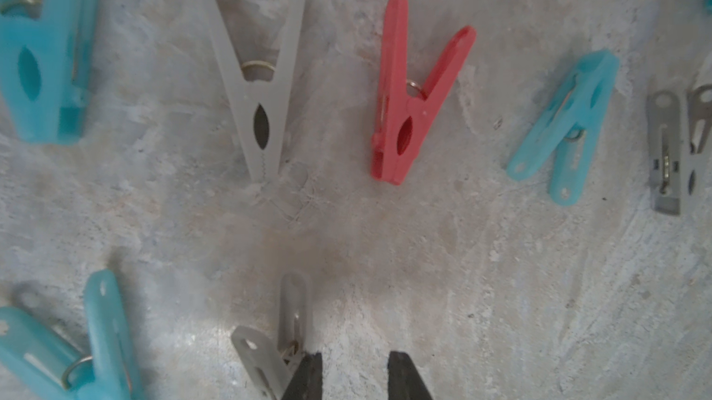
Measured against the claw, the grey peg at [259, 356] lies left.
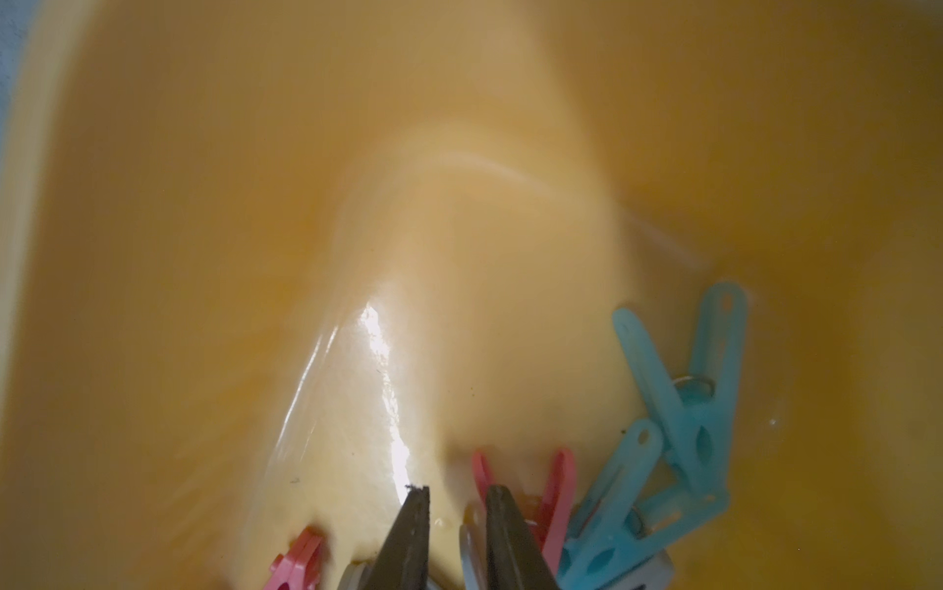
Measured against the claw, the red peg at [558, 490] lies right.
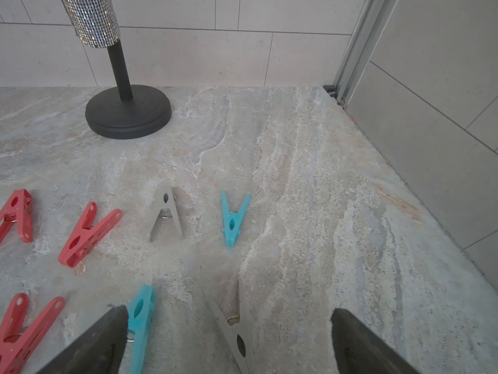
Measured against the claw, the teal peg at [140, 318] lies left.
